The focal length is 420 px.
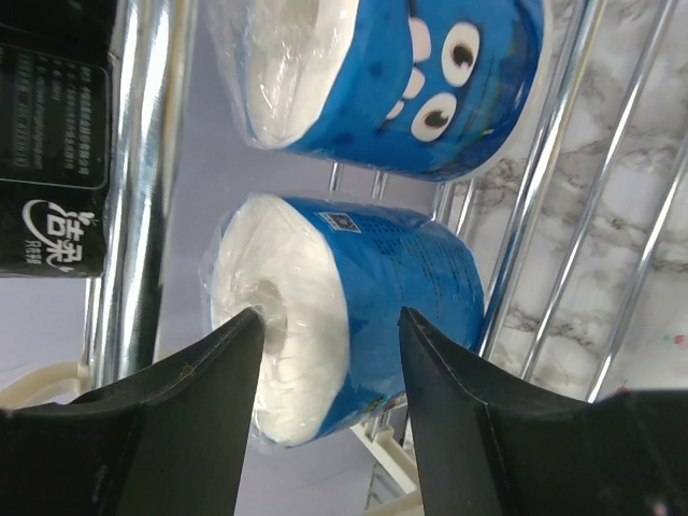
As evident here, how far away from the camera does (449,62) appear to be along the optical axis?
0.515 feet

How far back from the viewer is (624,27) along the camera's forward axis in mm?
339

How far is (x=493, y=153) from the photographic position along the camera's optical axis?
0.660ft

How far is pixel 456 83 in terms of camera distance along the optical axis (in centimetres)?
16.3

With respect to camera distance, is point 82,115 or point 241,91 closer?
point 82,115

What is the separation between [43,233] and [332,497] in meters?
0.510

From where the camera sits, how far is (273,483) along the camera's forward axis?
47.8 centimetres

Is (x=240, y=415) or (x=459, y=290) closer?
(x=240, y=415)

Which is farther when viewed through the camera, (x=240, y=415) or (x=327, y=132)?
(x=327, y=132)

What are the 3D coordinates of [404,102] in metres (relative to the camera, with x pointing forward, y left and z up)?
(0.157, -0.022, 0.060)

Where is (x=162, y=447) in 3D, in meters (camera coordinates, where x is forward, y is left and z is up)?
(0.069, 0.030, -0.030)

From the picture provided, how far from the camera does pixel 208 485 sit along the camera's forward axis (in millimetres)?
91

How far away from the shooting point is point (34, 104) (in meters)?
0.139

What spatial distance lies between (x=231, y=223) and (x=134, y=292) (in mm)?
87

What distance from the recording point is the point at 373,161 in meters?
0.183

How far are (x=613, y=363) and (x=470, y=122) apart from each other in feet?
0.879

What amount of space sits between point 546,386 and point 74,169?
0.393 m

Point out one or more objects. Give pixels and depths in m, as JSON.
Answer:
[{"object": "black paper towel roll", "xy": [54, 140], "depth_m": 0.141}]
